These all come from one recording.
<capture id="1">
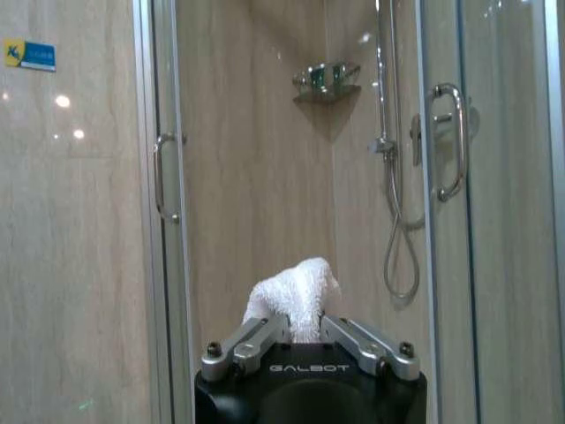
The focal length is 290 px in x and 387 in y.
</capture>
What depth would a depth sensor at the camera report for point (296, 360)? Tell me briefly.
About 5.3in from the camera.
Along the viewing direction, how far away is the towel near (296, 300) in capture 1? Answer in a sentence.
That's 7.2in.
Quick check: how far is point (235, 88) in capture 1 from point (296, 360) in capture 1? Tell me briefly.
Around 47.0in.
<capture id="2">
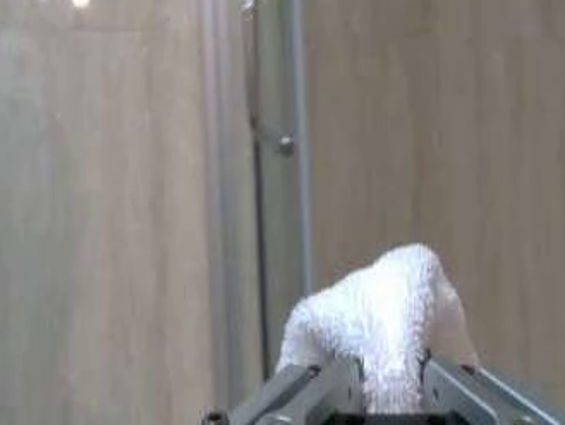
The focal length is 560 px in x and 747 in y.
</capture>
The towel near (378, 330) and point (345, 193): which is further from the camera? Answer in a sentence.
Point (345, 193) is the farther one.
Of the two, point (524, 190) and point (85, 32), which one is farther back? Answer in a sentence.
I'd go with point (524, 190).
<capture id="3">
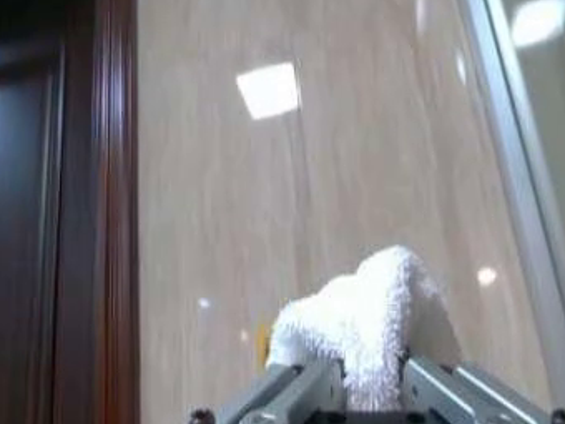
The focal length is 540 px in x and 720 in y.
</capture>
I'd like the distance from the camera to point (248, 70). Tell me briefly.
Depth: 31.3in.
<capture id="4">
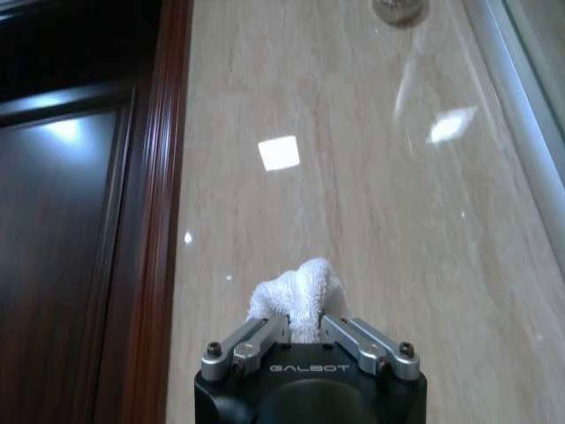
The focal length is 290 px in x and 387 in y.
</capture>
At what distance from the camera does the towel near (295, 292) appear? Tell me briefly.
About 7.4in from the camera.
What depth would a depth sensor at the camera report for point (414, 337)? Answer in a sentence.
That's 13.6in.
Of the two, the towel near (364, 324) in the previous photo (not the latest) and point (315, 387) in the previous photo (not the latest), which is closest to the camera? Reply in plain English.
Point (315, 387) in the previous photo (not the latest), by the look of it.
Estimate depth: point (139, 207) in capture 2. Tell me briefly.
Close to 40.6in.
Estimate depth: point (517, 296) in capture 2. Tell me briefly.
Looks like 47.3in.
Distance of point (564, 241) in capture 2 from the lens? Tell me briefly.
About 48.0in from the camera.
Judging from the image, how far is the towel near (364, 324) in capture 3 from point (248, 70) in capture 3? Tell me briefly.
Best guess: 25.4in.
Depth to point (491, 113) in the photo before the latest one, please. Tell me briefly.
26.7in from the camera.
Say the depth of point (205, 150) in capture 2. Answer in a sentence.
Point (205, 150) in capture 2 sits about 40.7in away.
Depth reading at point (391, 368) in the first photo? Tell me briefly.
Around 5.2in.
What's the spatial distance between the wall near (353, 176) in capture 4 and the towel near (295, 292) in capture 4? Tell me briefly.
Close to 10.6in.
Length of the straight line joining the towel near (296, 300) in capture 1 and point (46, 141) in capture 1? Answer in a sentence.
The distance is about 42.3in.
